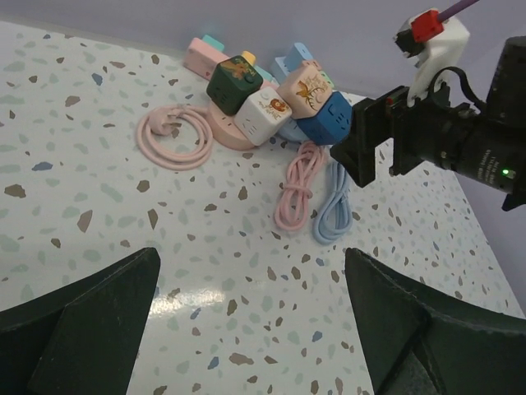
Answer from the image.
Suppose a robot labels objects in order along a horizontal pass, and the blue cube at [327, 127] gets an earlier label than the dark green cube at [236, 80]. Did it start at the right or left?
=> Right.
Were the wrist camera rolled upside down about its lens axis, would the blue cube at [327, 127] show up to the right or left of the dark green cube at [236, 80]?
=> Left.
